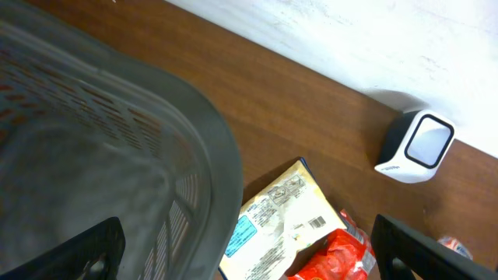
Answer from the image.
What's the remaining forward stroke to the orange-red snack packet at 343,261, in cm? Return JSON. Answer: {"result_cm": 21.4}
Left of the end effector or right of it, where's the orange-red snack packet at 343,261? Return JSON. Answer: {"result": "right"}
